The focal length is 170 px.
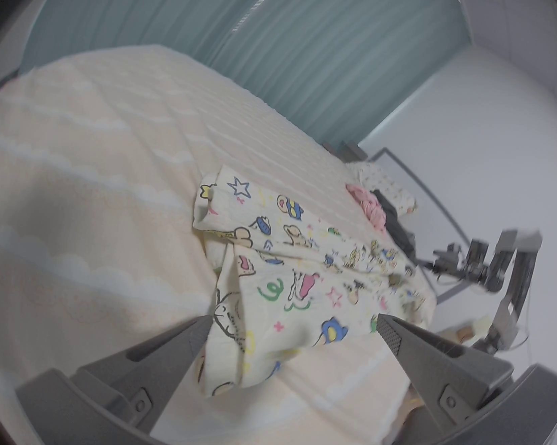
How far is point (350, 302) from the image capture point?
193 mm

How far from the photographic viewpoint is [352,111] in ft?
4.909

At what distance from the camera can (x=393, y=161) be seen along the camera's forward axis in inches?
57.77

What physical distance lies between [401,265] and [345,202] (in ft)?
0.989

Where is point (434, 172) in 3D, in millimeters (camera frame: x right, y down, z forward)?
(1340, -464, 1146)

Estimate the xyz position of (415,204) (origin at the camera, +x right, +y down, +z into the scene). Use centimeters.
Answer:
(114.1, -17.0, 120.2)

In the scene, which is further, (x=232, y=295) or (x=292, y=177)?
(x=292, y=177)

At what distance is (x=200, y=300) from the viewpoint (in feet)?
0.348

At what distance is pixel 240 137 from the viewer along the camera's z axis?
34.9 cm

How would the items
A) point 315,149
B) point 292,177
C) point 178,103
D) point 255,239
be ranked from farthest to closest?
1. point 315,149
2. point 292,177
3. point 178,103
4. point 255,239

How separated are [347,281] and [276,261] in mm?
122

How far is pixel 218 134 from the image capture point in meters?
0.292

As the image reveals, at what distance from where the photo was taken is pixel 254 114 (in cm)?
59.8

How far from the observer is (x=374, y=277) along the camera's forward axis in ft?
0.986

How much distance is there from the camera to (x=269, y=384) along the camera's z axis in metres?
0.091

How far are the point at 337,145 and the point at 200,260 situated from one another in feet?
6.870

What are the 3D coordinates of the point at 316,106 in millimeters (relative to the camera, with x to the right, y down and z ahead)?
(316, -1049, 1380)

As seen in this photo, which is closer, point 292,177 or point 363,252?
point 363,252

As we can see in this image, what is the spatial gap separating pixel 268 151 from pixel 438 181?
5.096 feet

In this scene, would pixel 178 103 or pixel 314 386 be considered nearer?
pixel 314 386

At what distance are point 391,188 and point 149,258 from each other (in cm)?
162.7

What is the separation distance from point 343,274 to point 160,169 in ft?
0.822

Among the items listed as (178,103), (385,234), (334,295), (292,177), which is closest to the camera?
(334,295)
